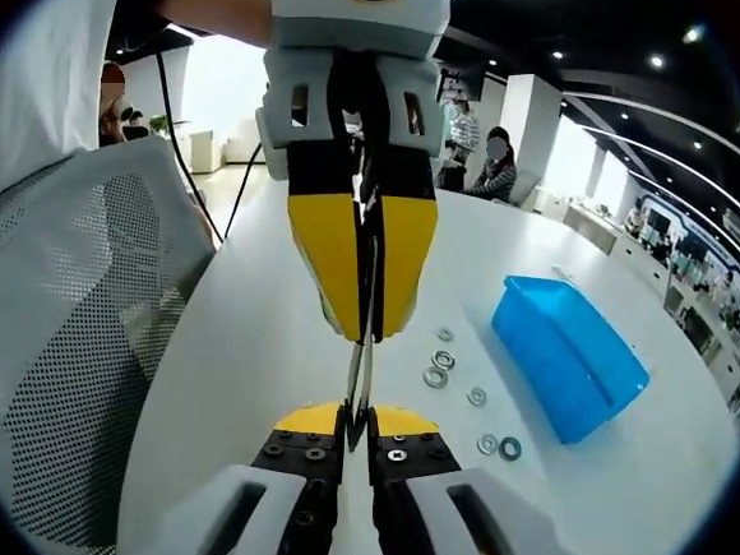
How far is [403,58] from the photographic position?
0.315 feet

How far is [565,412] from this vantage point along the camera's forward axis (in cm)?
14.6

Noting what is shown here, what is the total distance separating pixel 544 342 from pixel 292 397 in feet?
0.647

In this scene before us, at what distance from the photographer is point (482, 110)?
3.675m

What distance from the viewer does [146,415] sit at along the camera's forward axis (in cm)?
10.7

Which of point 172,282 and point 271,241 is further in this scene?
point 271,241

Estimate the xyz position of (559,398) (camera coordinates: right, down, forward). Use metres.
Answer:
(0.150, 0.093, 0.157)

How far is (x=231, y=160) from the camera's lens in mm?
3793

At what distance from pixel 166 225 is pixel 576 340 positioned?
461 millimetres

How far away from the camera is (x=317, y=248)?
0.078 m

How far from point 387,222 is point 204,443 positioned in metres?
0.150

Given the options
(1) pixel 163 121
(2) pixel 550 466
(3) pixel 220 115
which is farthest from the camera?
(3) pixel 220 115

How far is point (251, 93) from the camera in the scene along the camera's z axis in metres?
3.258

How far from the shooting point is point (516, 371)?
0.203 meters

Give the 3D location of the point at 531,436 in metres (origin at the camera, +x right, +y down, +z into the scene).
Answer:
(0.121, 0.116, 0.147)

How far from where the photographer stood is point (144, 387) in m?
0.146

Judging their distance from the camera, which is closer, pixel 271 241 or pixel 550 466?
pixel 550 466

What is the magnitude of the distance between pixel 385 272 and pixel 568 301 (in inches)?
11.61

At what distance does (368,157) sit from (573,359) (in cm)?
19.5

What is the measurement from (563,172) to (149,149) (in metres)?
5.625

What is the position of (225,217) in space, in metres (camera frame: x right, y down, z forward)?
(-1.247, -0.529, 2.059)

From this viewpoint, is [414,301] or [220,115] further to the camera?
[220,115]

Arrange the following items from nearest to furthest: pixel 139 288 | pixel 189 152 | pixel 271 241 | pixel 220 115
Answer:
pixel 139 288, pixel 271 241, pixel 189 152, pixel 220 115
